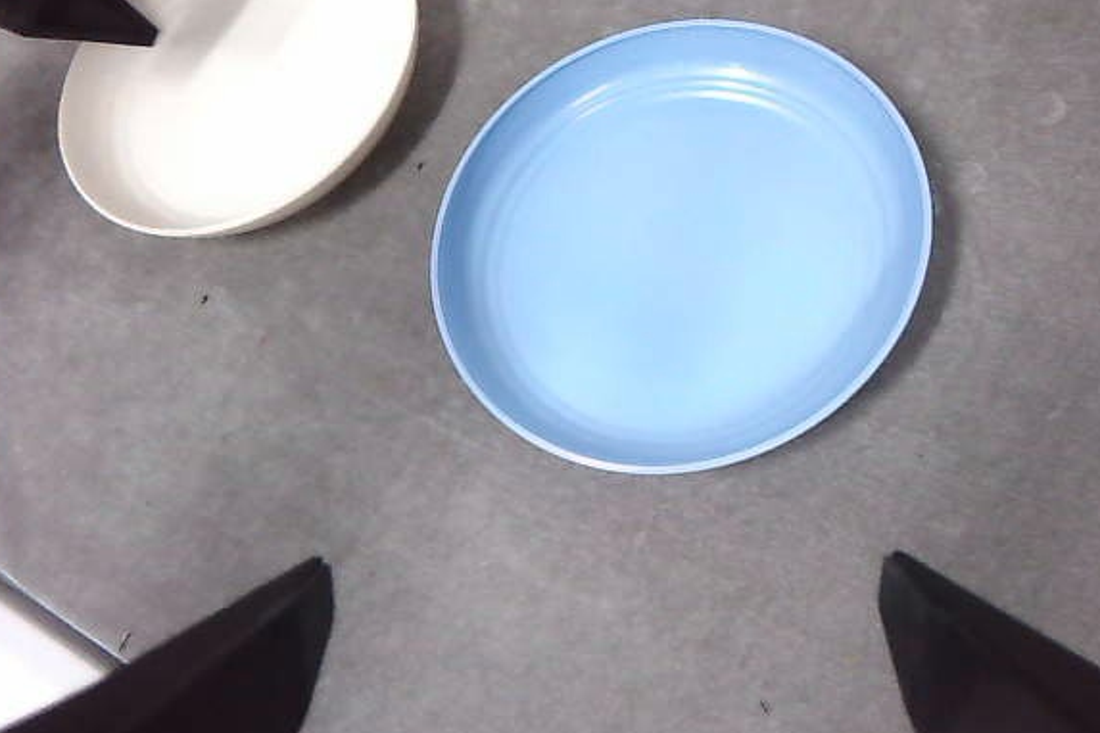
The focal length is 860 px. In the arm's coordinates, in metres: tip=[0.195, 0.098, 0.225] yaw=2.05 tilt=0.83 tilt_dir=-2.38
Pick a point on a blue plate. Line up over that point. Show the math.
Blue plate: at (682, 242)
Where the gripper would land: (769, 689)
Error right in the picture ≈ -0.023 m
Error up in the picture ≈ 0.174 m
Picture right, in the arm's axes = (cos(yaw), sin(yaw)) = (cos(2.05), sin(2.05)) = (-0.461, 0.887)
Picture up, in the arm's axes = (-sin(yaw), cos(yaw)) = (-0.887, -0.461)
Move = error right * picture right + error up * picture up = -0.023 * (-0.461, 0.887) + 0.174 * (-0.887, -0.461) = (-0.144, -0.101) m
New position = tip + move = (0.195, 0.098) + (-0.144, -0.101) = (0.051, -0.003) m
Length of the move = sqrt((-0.144)^2 + (-0.101)^2) = 0.176 m
Already lined up (within 0.02 m)? 0.176 >= 0.02, so no
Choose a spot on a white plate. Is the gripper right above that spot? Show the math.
White plate: at (204, 133)
Where the gripper would land: (769, 689)
Error right in the picture ≈ -0.264 m
Error up in the picture ≈ 0.264 m
Picture right, in the arm's axes = (cos(yaw), sin(yaw)) = (cos(2.05), sin(2.05)) = (-0.461, 0.887)
Picture up, in the arm's axes = (-sin(yaw), cos(yaw)) = (-0.887, -0.461)
Move = error right * picture right + error up * picture up = -0.264 * (-0.461, 0.887) + 0.264 * (-0.887, -0.461) = (-0.112, -0.356) m
New position = tip + move = (0.195, 0.098) + (-0.112, -0.356) = (0.083, -0.258) m
Length of the move = sqrt((-0.112)^2 + (-0.356)^2) = 0.373 m
Lined up (within 0.02 m)? 0.373 >= 0.02, so no
